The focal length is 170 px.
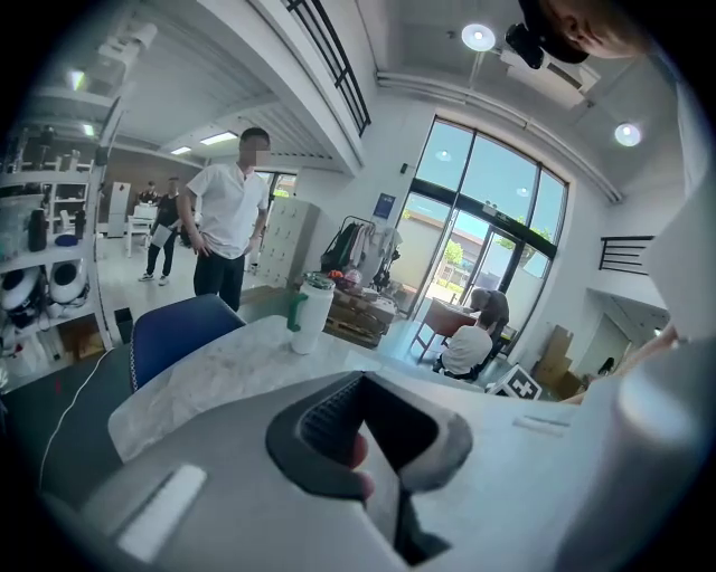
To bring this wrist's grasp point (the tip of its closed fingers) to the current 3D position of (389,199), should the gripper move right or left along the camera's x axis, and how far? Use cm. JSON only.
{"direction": "right", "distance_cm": 54.5}

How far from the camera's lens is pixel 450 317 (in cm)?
195.3

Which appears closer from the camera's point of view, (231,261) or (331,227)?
(231,261)

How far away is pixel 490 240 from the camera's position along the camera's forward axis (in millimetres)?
2756

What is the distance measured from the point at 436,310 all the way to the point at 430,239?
5.229 feet

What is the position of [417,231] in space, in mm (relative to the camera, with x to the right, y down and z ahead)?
(1133, -1117, 3107)

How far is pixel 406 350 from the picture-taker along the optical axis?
2.185 m

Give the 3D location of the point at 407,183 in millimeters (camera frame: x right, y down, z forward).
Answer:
(878, -1929, 2738)

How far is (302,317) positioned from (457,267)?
3.365 meters

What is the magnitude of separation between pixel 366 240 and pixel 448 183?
2.043m

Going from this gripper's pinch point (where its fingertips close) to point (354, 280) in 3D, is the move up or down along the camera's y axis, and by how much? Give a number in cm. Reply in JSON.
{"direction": "up", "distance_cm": 16.3}

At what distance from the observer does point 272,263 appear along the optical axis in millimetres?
3160

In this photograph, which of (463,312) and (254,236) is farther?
(463,312)

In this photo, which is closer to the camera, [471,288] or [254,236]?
[254,236]

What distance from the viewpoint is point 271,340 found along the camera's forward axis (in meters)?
0.487

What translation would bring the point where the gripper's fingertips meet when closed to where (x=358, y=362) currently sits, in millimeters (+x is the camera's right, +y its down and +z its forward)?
(-12, 197, 436)

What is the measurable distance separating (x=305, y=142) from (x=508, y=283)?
186.58 inches

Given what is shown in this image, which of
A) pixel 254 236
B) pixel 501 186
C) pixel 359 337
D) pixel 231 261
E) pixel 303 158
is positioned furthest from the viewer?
pixel 303 158

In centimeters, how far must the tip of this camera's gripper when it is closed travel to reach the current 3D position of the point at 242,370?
40.2

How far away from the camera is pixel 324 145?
6.487ft

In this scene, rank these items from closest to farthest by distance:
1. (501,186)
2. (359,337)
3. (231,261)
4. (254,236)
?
(231,261), (254,236), (359,337), (501,186)

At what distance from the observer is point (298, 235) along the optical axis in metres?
2.945

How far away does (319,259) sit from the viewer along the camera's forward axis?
338.8cm

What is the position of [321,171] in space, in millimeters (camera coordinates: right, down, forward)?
(-791, -2454, 3062)

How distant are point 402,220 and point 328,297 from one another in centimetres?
316.5

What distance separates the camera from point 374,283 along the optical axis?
9.213 feet

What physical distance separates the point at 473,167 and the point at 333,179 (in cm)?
284.2
